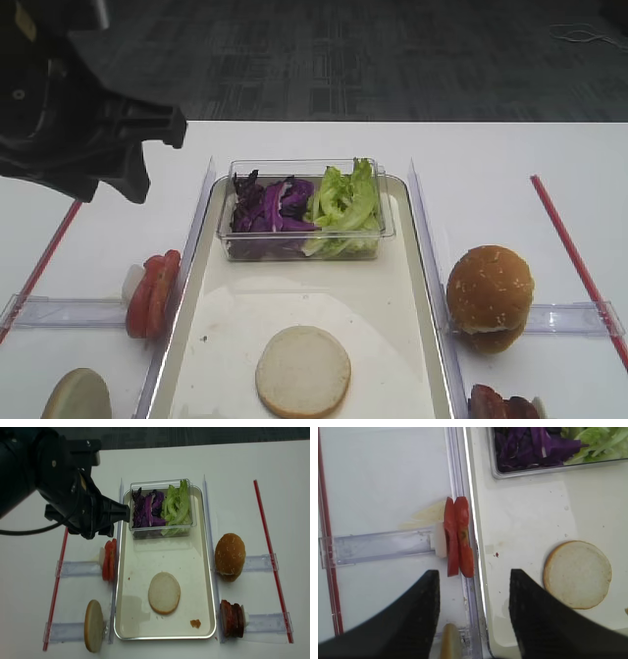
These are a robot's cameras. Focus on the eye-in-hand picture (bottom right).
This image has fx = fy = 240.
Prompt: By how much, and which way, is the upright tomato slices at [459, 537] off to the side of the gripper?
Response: left by 14mm

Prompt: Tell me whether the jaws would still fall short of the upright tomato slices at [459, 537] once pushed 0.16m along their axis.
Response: no

